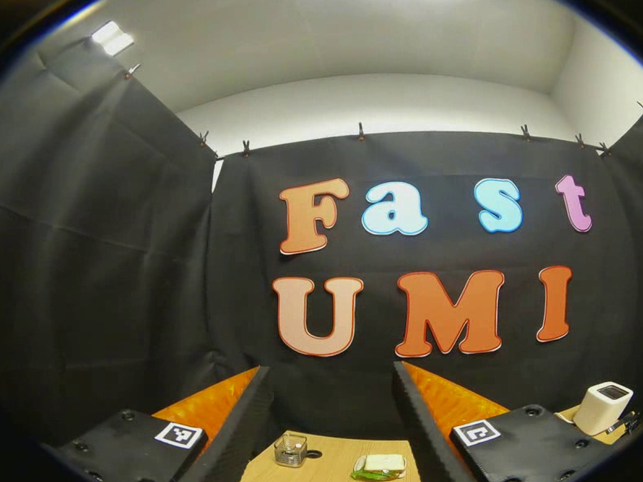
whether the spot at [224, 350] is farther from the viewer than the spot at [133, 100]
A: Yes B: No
A

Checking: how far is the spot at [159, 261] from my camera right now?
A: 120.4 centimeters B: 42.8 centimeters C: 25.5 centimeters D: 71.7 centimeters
D

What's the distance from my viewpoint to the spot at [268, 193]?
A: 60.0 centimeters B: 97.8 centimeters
B

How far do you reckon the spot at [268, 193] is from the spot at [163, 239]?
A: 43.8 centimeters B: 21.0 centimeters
A

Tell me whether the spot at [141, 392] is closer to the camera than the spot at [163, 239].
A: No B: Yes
B

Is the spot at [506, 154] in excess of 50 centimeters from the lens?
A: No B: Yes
B

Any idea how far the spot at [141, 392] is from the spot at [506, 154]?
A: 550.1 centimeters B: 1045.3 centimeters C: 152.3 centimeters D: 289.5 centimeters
C

